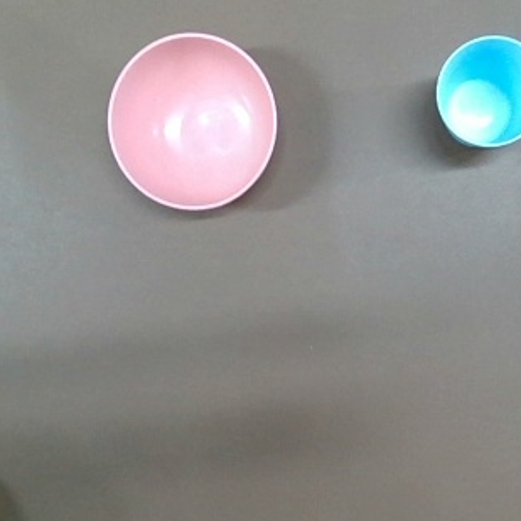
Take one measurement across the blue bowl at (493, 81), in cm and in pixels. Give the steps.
Physical size ≈ 9.0 cm
Opposite edges: (492, 36), (492, 147)
Apparent size = 147 - 36 = 111 px
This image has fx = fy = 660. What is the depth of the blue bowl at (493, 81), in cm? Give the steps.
Depth = focal length · physical size / apparent size = 660 · 9.0 / 111 = 53.5 cm
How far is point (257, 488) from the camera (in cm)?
59.0
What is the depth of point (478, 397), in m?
0.563
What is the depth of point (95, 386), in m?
0.593
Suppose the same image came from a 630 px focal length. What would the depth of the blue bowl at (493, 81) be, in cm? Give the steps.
Depth = focal length · physical size / apparent size = 630 · 9.0 / 111 = 51.1 cm
